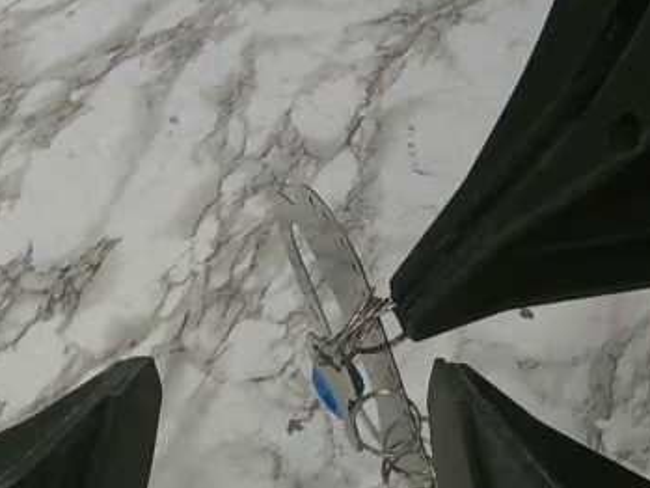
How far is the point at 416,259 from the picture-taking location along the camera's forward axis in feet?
0.67

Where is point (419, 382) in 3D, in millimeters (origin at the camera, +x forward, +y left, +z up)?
(407, -53, -78)

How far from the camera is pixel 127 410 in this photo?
0.12m

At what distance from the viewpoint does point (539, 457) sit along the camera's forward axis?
0.299 feet

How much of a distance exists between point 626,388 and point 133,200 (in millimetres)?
325

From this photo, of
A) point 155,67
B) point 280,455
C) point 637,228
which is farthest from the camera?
point 155,67

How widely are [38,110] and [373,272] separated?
27.6cm

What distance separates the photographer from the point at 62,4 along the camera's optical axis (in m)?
0.60

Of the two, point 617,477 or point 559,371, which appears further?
point 559,371

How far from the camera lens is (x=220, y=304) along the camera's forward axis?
17.26 inches

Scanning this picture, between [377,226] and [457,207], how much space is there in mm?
273

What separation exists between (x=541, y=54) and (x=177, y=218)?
1.093ft

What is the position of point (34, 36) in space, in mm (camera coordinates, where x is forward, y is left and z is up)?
(578, 227, 162)

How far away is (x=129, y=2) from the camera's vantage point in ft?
1.96

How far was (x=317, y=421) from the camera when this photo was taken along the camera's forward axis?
0.40m

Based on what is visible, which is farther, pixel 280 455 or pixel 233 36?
pixel 233 36

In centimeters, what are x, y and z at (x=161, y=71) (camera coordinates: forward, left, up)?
(55.2, 12.2, 12.8)

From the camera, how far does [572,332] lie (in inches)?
16.67

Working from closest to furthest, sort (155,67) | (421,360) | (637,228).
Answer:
1. (637,228)
2. (421,360)
3. (155,67)

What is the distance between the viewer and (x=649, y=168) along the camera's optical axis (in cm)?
18.4

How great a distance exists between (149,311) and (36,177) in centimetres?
13.8

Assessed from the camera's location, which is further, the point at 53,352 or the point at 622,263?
the point at 53,352

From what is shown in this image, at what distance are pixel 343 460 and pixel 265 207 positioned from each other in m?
0.18
